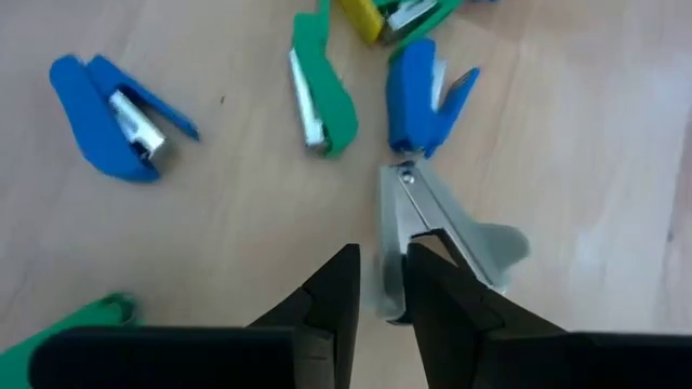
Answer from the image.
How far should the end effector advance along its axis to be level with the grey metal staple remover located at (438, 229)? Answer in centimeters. About 1.0 cm, forward only.
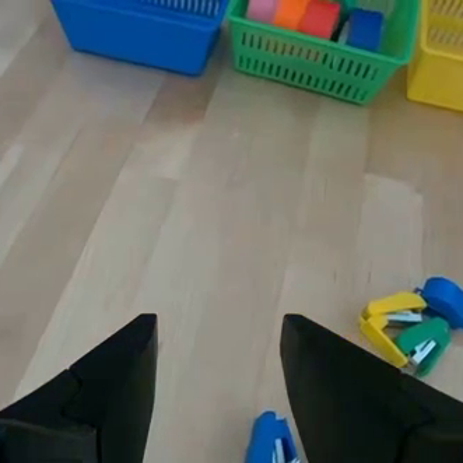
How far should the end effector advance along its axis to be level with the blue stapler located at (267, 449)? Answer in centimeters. About 9.5 cm, forward only.
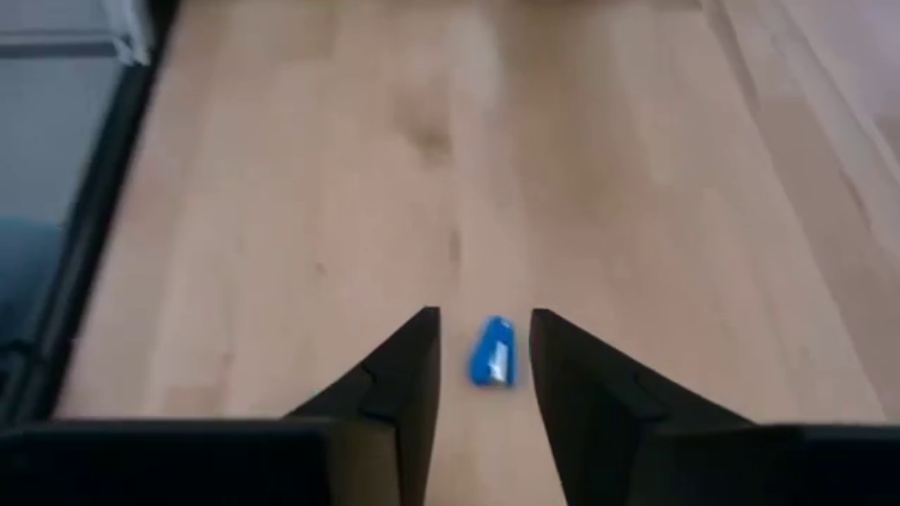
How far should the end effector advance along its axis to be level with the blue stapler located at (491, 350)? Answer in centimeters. About 13.3 cm, forward only.
